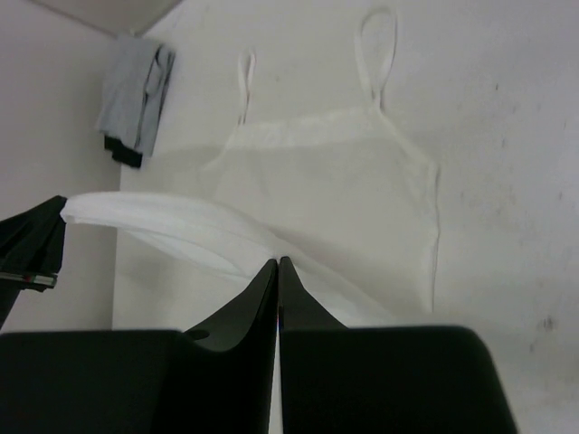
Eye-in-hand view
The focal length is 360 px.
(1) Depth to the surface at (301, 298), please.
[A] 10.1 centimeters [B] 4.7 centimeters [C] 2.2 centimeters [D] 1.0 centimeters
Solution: A
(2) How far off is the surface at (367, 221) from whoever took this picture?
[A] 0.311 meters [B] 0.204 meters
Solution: A
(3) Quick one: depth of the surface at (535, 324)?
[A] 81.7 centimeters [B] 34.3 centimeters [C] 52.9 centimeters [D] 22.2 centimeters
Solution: D
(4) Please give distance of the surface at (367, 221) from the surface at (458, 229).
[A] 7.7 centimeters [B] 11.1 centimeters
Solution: A
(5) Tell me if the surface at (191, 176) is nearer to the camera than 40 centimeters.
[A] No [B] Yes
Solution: A
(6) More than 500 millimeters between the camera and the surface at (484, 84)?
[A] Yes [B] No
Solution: B
